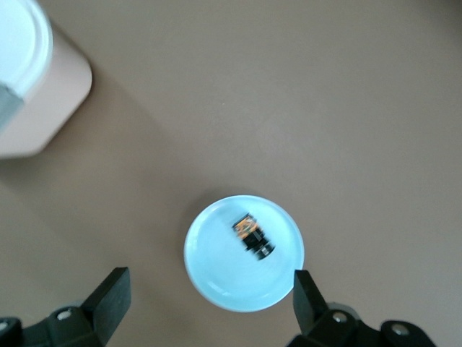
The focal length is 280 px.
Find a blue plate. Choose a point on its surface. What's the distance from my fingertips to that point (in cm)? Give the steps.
Where the fingertips would meet: at (214, 276), depth: about 16.4 cm
Blue plate: at (227, 272), depth: about 45.4 cm
Ahead = object depth - fingertip depth = 45.4 - 16.4 = 29.0 cm
Right of the fingertips: about 0.1 cm
Down from the fingertips: about 10.0 cm
Distance = sqrt(ahead^2 + right^2 + down^2) = sqrt(29.0^2 + 0.1^2 + 10.0^2) = 30.7 cm
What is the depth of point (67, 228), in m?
0.471
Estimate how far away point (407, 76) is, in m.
0.421
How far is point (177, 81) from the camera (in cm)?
44.4
